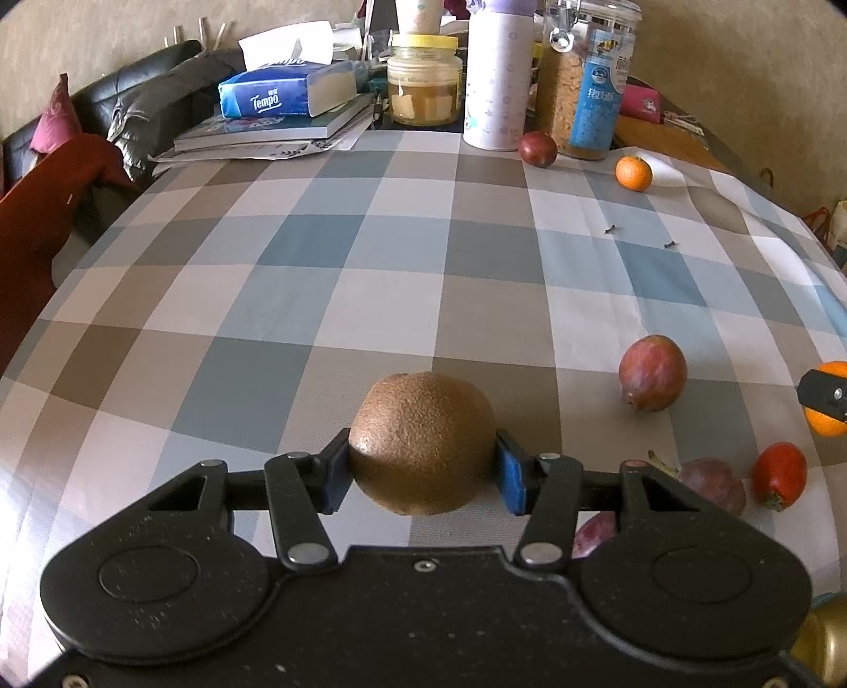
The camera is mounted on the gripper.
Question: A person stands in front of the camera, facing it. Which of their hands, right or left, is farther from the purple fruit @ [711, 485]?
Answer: Right

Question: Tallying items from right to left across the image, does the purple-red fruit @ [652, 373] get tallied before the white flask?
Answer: Yes

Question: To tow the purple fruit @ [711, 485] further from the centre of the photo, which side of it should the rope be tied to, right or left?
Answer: Right

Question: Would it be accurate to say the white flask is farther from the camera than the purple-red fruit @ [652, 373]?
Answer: Yes

